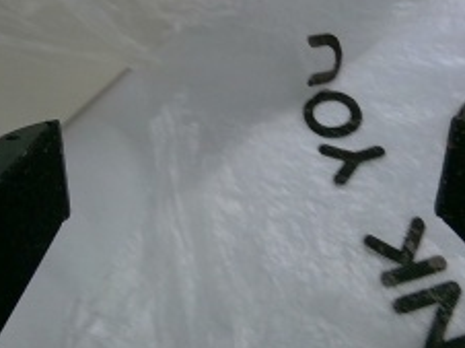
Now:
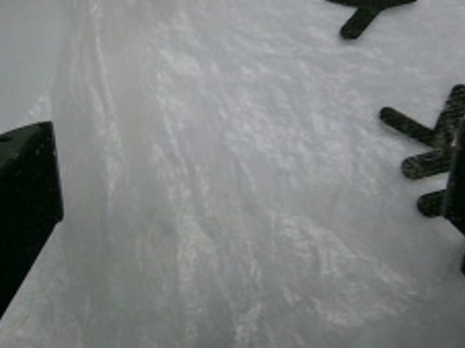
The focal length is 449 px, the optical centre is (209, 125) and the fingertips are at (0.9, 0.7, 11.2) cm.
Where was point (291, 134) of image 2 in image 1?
[305, 256]
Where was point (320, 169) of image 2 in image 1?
[326, 281]
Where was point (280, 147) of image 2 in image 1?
[298, 265]
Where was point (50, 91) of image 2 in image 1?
[141, 228]
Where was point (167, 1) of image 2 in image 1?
[217, 159]
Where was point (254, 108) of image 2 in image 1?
[278, 236]
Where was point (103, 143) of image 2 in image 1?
[184, 269]
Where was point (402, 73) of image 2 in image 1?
[377, 209]
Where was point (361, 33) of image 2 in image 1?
[347, 180]
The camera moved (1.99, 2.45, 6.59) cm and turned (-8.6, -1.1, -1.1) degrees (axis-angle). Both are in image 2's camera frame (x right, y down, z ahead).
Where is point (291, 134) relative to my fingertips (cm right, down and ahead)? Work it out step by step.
Same point in image 1: (305, 256)
Lens distortion: small
Corrected for the turn = (305, 256) rotated by (8.6, 1.1, 1.1) degrees = (309, 188)
Shift in y = 188 - 134 = 54 px
Pixels from centre = 188 - 125 = 63 px
Depth = (focal length · move down - pixels from centre · move ahead) / shift = (449 · 2.45 - 63 · 6.59) / 54 = (1100.05 - 415.17) / 54 = 684.88 / 54 = 12.7 cm
Right of the camera = (x - centre x) · depth / focal length = (291 - 209) · 12.7 / 449 = 2.3 cm
Down from the camera = (y - centre y) · depth / focal length = (134 - 125) · 12.7 / 449 = 0.3 cm
Offset = (right, down, depth) - fingertips = (2.3, 0.3, 12.7) - (0.9, 0.7, 11.2) = (1.4, -0.4, 1.5) cm
Between the fingers? no
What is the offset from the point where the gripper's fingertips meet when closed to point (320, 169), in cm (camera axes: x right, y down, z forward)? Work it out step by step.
Same point in image 1: (326, 281)
Lens distortion: small
Corrected for the turn = (326, 281) rotated by (8.6, 1.1, 1.1) degrees = (328, 211)
Shift in y = 211 - 169 = 42 px
Pixels from centre = 211 - 125 = 86 px
Depth = (focal length · move down - pixels from centre · move ahead) / shift = (449 · 2.45 - 86 · 6.59) / 42 = (1100.05 - 566.74) / 42 = 533.31 / 42 = 12.7 cm
Right of the camera = (x - centre x) · depth / focal length = (320 - 209) · 12.7 / 449 = 3.1 cm
Down from the camera = (y - centre y) · depth / focal length = (169 - 125) · 12.7 / 449 = 1.2 cm
Offset = (right, down, depth) - fingertips = (3.1, 1.2, 12.7) - (0.9, 0.7, 11.2) = (2.2, 0.5, 1.5) cm
Between the fingers? maybe
